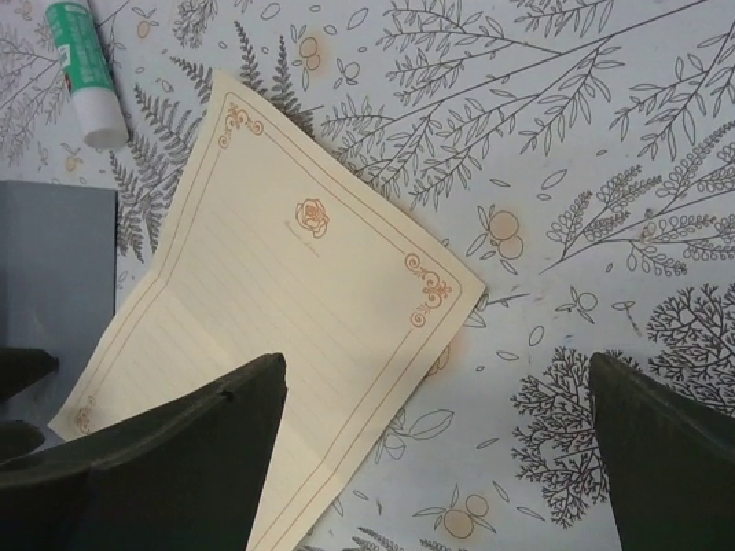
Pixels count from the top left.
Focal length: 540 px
Robot, how far are your fingertips from the glue stick seen at [69, 15]? [millimetres]
Approx. 260 millimetres

